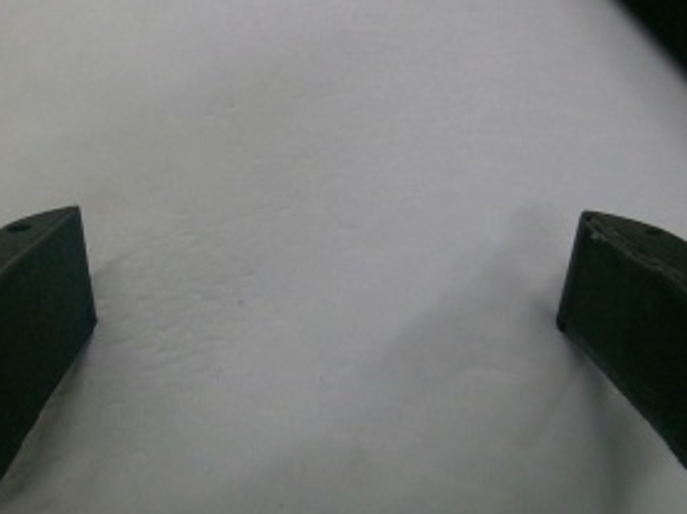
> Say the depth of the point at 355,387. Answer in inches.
3.8 in
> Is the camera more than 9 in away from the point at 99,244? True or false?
False
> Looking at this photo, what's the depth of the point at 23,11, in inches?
4.9 in
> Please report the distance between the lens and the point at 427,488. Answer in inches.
3.5 in
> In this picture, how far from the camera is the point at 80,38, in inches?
4.8 in
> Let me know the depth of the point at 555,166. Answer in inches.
4.7 in
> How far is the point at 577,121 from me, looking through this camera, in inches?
5.0 in
